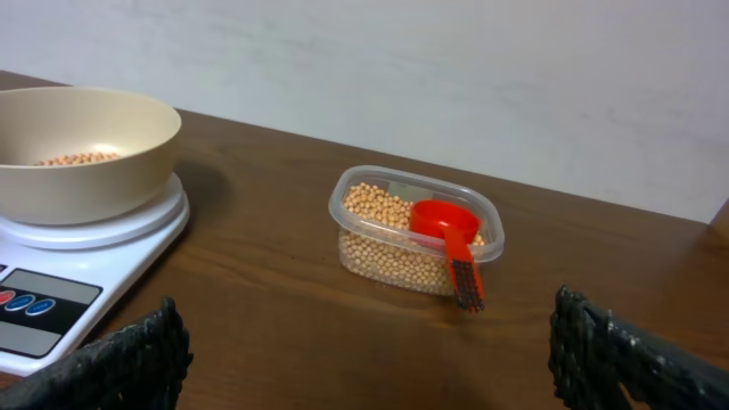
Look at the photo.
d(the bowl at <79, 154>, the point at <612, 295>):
568 mm
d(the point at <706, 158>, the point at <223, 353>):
730 mm
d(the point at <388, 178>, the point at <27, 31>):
627 mm
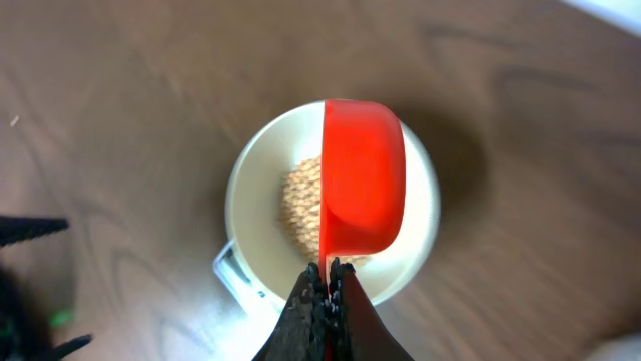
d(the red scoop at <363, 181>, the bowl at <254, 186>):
217 mm
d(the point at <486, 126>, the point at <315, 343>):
326 mm
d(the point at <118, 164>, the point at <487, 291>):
483 mm
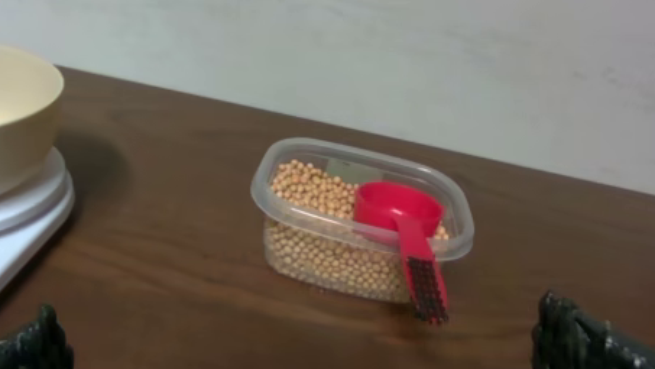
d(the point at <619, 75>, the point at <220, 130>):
478 mm
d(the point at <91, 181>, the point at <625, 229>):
553 mm
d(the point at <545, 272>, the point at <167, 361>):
330 mm
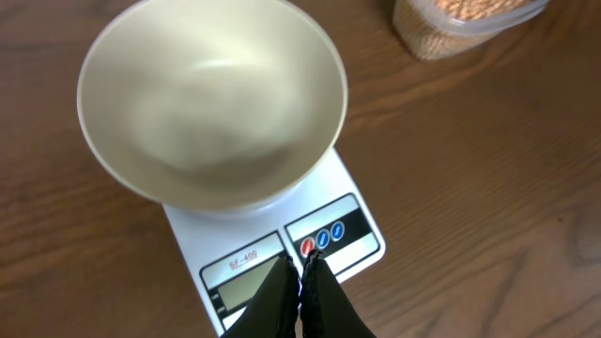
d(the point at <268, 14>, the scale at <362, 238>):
194 mm
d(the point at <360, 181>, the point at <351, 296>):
104 mm
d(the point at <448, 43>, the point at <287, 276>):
331 mm
